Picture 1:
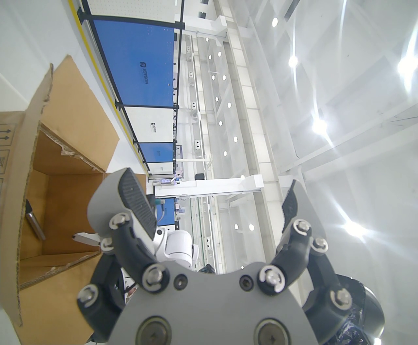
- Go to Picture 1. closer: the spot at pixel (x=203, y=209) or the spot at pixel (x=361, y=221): the spot at pixel (x=361, y=221)
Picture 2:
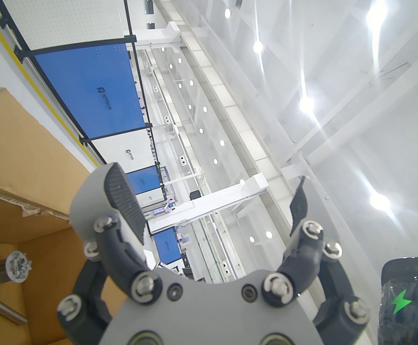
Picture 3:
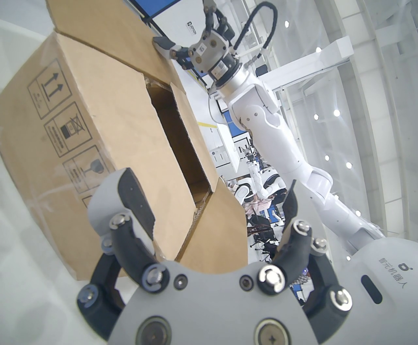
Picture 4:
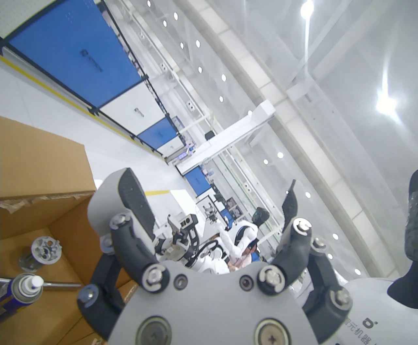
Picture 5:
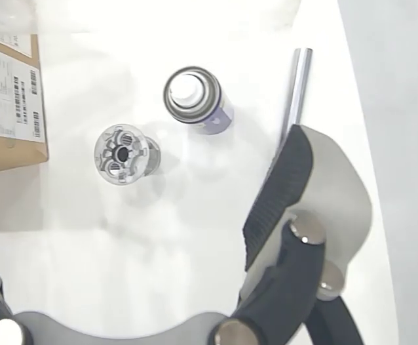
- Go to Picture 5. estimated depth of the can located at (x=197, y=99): 0.23 m
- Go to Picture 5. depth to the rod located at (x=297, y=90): 0.31 m
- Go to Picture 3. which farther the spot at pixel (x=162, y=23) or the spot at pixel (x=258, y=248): the spot at pixel (x=258, y=248)
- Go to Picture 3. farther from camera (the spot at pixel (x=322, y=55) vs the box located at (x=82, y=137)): the spot at pixel (x=322, y=55)
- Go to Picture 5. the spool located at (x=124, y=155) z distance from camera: 0.29 m
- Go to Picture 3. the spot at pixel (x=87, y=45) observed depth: 0.13 m
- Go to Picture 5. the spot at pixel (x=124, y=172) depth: 0.29 m
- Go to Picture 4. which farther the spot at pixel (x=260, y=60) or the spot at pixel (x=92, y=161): the spot at pixel (x=260, y=60)
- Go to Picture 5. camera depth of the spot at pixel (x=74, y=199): 0.36 m
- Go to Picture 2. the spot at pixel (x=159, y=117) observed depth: 7.69 m
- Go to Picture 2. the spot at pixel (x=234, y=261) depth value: 6.82 m
